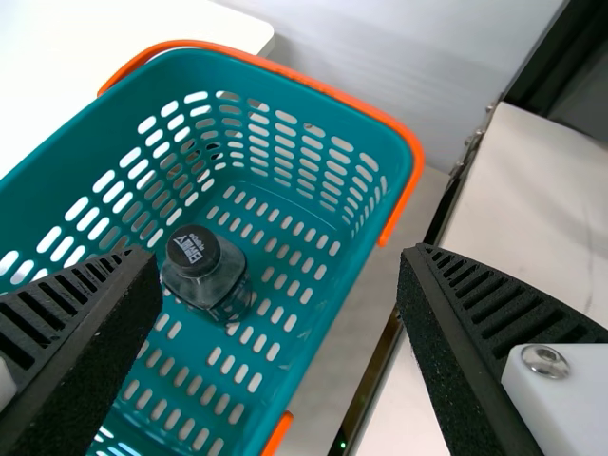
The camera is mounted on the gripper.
> Give the pixel coordinates of the basket. If something is missing from the image, reply can't see it.
column 313, row 152
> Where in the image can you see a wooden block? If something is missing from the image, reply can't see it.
can't see it
> How far is the spot at pixel column 375, row 340 located from the spot at pixel column 25, row 41? No need to be exact.
703 mm
> Camera distance of the spot at pixel column 234, row 74? No need to be exact.
376 mm
